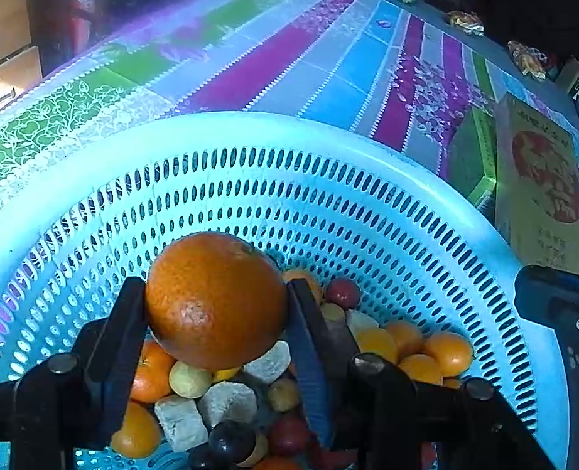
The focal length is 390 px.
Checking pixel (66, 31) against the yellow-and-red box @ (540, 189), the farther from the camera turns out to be pixel (66, 31).
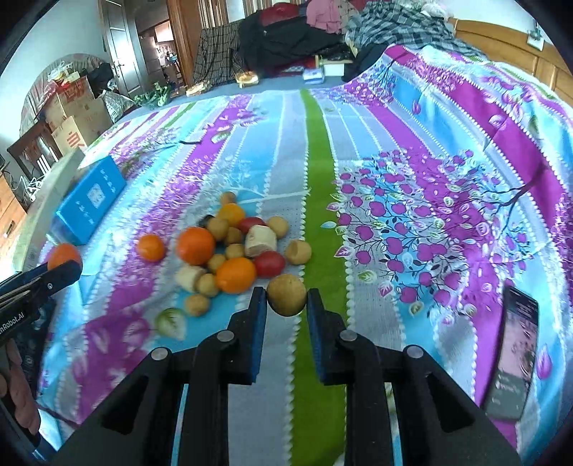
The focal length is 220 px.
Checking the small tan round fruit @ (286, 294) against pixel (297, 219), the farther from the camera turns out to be pixel (297, 219).
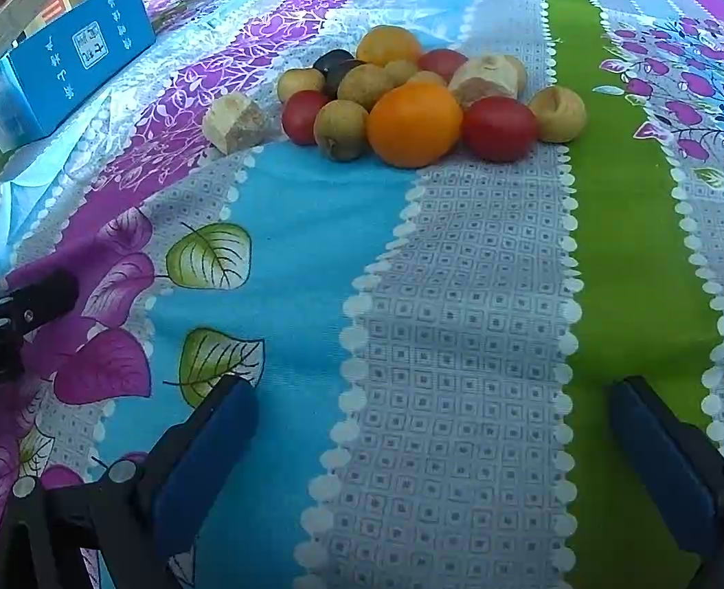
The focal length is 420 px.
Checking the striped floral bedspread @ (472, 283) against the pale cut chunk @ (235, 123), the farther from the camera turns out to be the pale cut chunk.
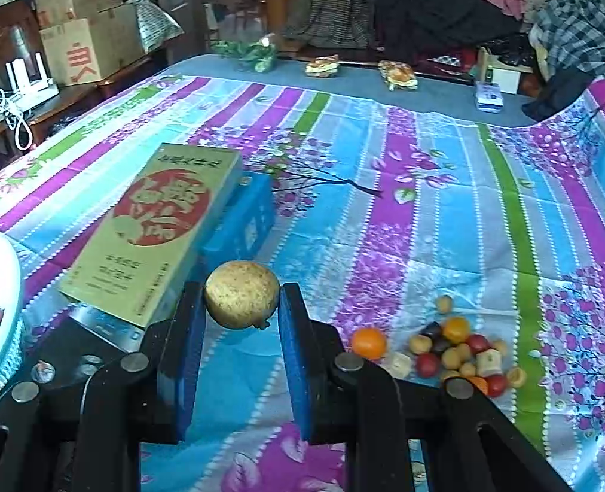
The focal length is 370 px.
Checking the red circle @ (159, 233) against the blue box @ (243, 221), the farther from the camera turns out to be the blue box.
